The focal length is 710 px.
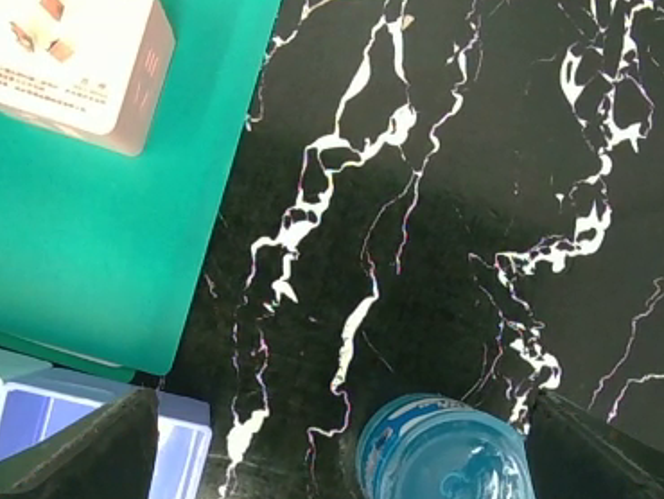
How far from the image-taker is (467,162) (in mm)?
342

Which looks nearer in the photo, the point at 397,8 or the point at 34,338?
the point at 34,338

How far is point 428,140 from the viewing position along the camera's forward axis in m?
0.341

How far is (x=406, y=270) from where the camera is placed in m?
0.335

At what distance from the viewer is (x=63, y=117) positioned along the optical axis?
26.5 centimetres

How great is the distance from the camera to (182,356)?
321 mm

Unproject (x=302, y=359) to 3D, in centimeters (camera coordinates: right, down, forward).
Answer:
(-1.4, 5.2, 32.6)

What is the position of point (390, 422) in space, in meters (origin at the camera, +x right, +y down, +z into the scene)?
(0.025, 0.073, 0.291)

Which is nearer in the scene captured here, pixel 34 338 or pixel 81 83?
pixel 81 83

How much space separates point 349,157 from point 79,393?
16.2 centimetres

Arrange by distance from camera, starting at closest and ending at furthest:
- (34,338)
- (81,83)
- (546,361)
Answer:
1. (81,83)
2. (34,338)
3. (546,361)

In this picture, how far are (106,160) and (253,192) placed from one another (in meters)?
0.067

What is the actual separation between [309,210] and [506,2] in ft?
0.460

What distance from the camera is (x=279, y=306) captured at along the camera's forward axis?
327mm

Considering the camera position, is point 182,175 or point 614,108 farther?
point 614,108

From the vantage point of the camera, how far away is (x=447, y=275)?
13.24 inches

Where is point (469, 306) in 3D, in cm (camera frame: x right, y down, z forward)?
(6.6, 2.7, 33.6)

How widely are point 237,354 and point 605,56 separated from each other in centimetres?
23.1

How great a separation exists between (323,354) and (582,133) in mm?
166

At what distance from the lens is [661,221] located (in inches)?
13.74

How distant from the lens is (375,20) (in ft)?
1.126

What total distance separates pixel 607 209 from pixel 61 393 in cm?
26.2

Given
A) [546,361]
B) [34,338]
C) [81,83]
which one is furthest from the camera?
[546,361]
